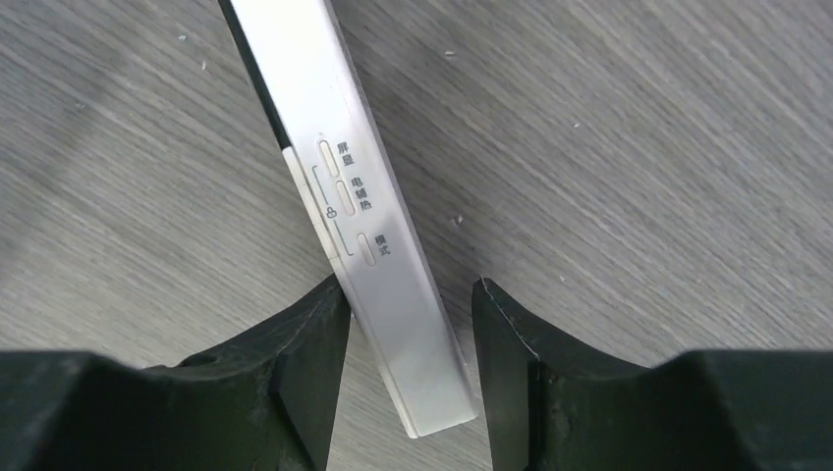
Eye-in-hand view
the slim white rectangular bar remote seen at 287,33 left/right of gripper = Left.
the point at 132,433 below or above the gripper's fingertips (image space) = Below.
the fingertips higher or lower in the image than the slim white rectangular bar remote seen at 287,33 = Lower.
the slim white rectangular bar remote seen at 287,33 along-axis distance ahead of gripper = 0.9 inches.
